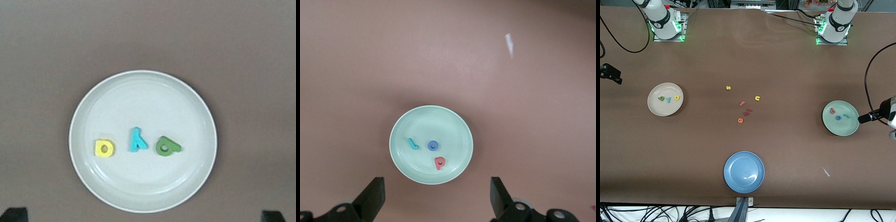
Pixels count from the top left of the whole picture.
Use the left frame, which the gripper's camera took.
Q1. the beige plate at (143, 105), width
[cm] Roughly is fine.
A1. 20

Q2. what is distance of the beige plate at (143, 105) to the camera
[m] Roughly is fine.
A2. 0.54

